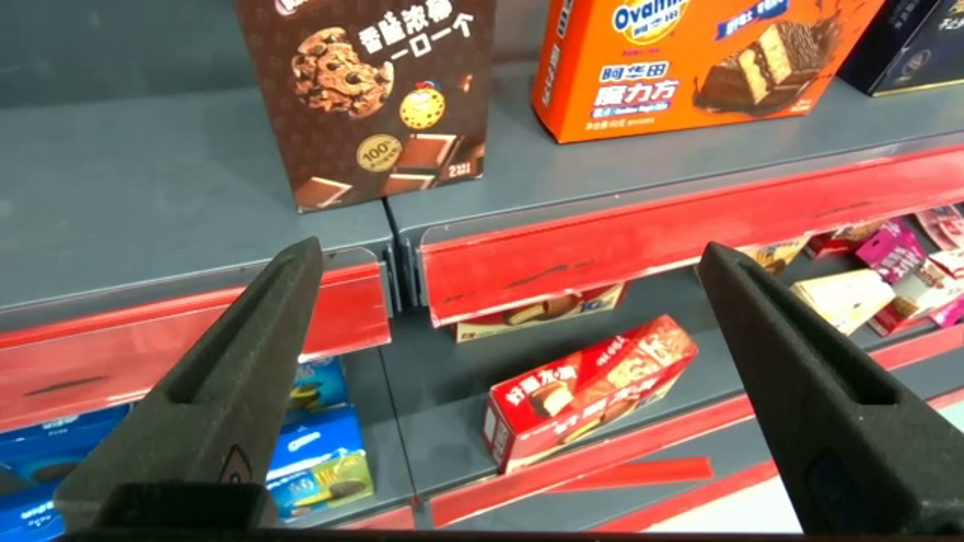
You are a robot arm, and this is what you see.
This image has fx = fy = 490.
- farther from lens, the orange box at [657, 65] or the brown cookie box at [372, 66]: orange box
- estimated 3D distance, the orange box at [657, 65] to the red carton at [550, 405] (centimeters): 33
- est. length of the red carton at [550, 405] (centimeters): 24
